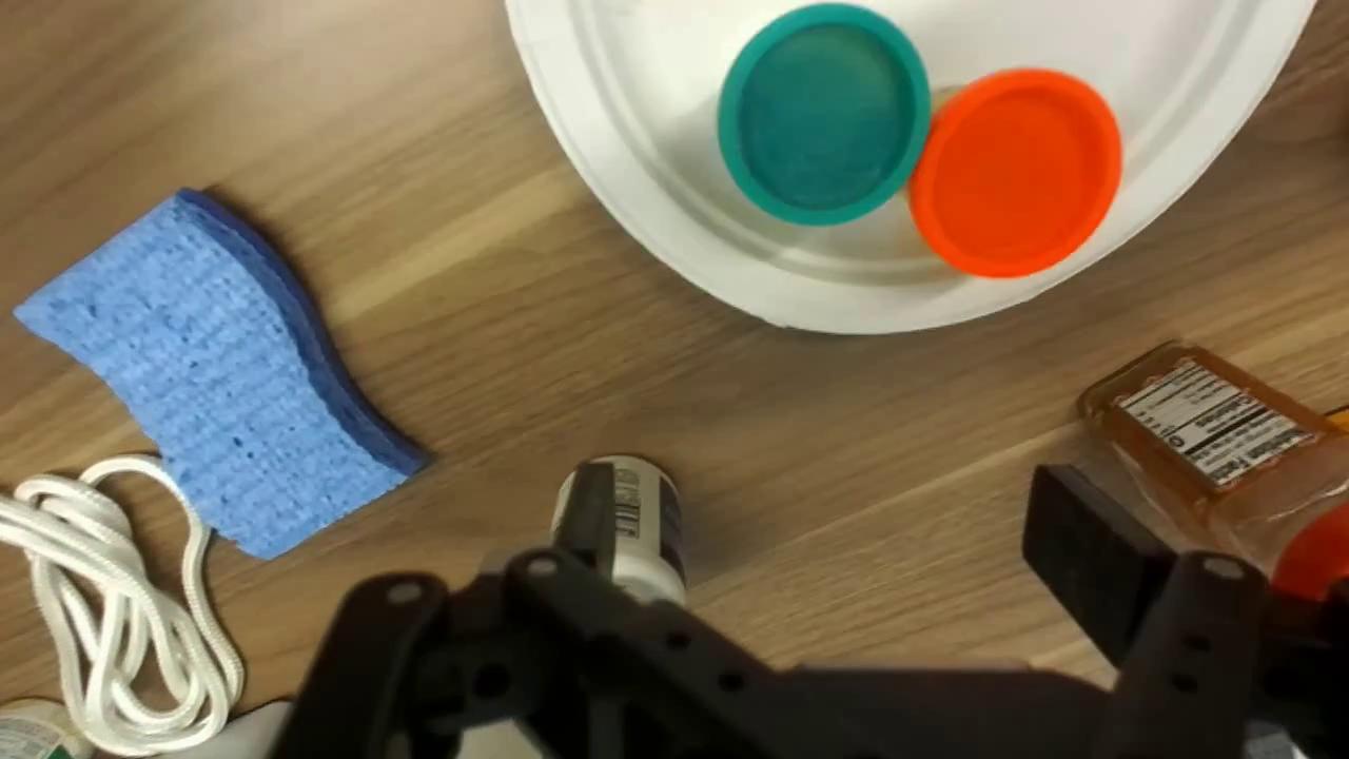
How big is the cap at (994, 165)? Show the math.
Real size ≈ 4.9 cm
Edge pixels: (928, 141), (1108, 207)
Size in pixels = √((1108 - 928)² + (207 - 141)²) = 192 px
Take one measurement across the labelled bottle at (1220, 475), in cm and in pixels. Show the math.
Real size ≈ 5.0 cm
Edge pixels: (1187, 533), (1271, 387)
Size in pixels = √((1271 - 1187)² + (533 - 387)²) = 168 px
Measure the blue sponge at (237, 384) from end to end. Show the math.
Real size ≈ 10.7 cm
Edge pixels: (107, 242), (352, 509)
Size in pixels = √((352 - 107)² + (509 - 242)²) = 362 px
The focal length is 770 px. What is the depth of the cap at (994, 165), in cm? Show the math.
Distance = focal length · real size / size in pixels = 770 · 4.9 / 192 = 19.7 cm
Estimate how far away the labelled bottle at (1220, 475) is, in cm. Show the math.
Distance = focal length · real size / size in pixels = 770 · 5.0 / 168 = 22.9 cm
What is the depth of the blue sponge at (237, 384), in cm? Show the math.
Distance = focal length · real size / size in pixels = 770 · 10.7 / 362 = 22.8 cm
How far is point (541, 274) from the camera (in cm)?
25.4
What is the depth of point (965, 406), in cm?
27.9
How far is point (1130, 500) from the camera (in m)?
0.298
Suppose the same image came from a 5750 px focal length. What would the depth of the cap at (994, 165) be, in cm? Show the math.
Distance = focal length · real size / size in pixels = 5750 · 4.9 / 192 = 146.7 cm
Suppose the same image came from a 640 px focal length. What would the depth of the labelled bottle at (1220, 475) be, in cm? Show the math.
Distance = focal length · real size / size in pixels = 640 · 5.0 / 168 = 19.0 cm
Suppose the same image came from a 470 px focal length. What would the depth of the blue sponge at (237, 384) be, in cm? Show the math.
Distance = focal length · real size / size in pixels = 470 · 10.7 / 362 = 13.9 cm
